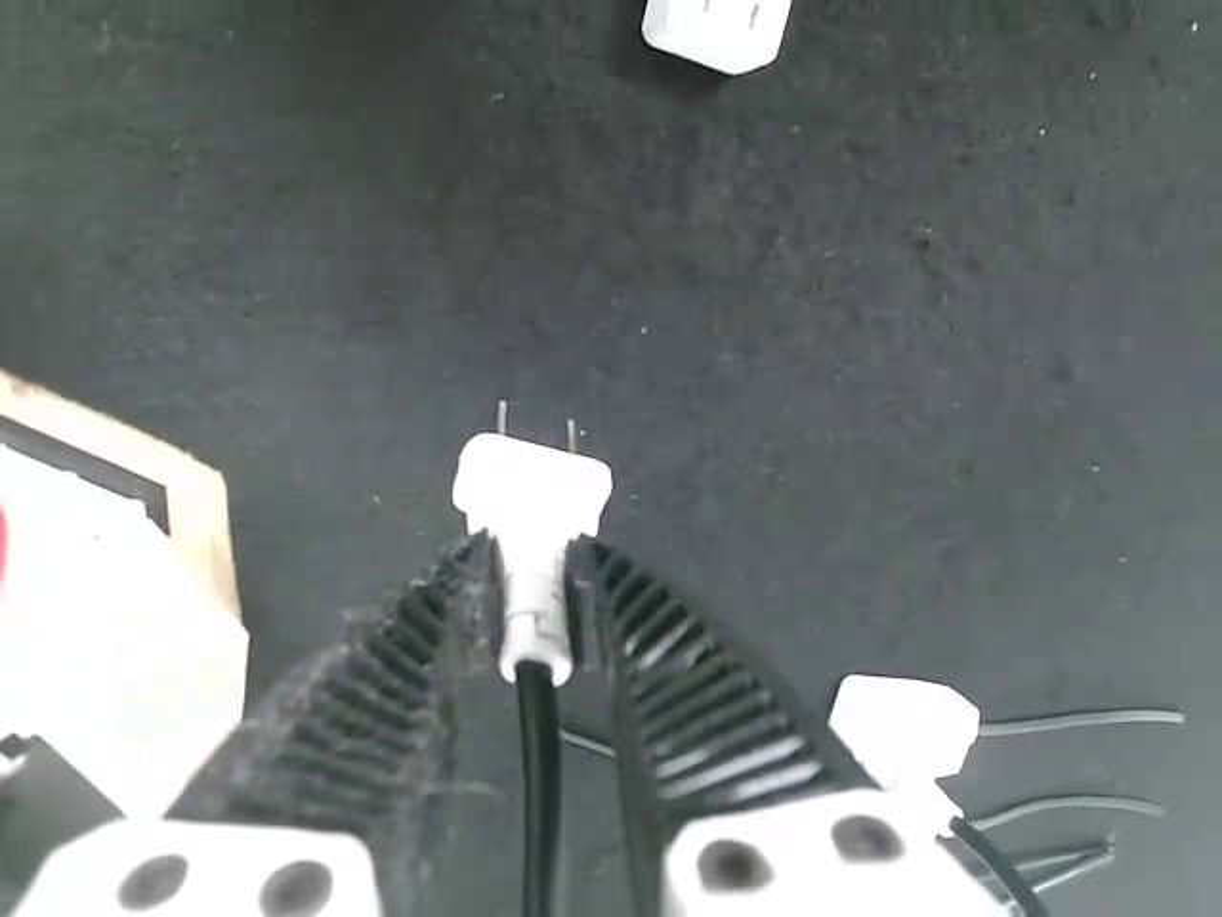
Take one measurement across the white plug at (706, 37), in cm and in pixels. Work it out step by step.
Actual size ~ 3.5 cm
Opposite edges: (644, 37), (781, 37)
Size in the image = 781 - 644 = 137 px
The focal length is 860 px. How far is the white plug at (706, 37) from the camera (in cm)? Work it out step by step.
Distance from the camera = focal length * actual size / size in the image = 860 * 3.5 / 137 = 22.0 cm
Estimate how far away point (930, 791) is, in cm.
33.2
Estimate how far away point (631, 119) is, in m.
0.221
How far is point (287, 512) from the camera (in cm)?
22.1
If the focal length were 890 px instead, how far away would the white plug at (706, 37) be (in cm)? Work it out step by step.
Distance from the camera = focal length * actual size / size in the image = 890 * 3.5 / 137 = 22.7 cm
